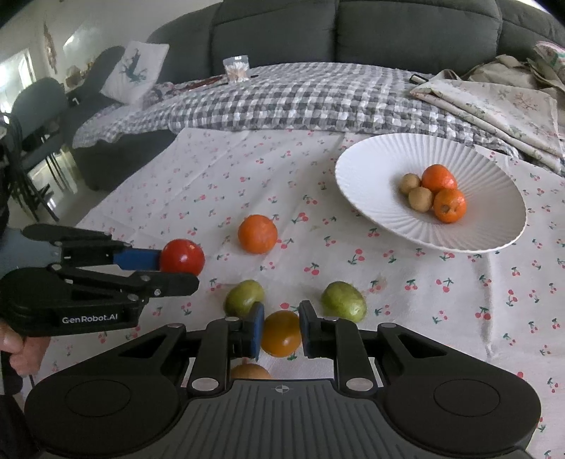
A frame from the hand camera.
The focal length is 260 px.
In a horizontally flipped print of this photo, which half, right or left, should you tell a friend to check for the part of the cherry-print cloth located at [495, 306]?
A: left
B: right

A

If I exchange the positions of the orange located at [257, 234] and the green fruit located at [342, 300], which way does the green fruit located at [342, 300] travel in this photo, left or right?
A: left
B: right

A

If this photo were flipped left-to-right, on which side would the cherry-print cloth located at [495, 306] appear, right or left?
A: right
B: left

B

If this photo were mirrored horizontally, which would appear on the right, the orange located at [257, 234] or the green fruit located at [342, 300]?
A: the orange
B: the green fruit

A

